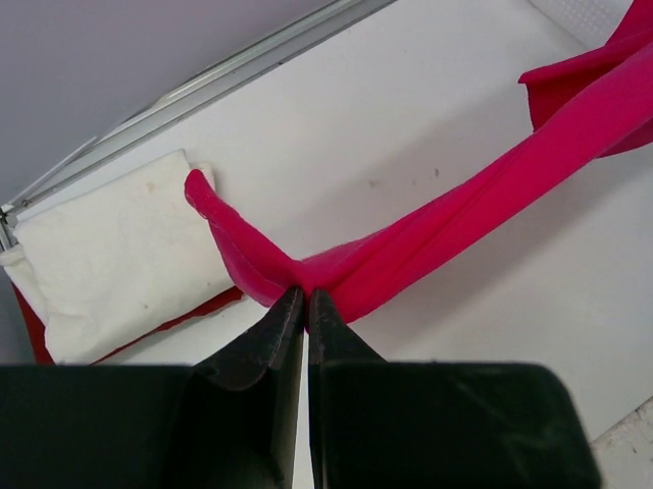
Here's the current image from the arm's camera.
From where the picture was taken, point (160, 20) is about 52cm away.
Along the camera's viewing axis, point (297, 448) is 6cm out.
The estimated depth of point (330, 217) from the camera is 58cm.
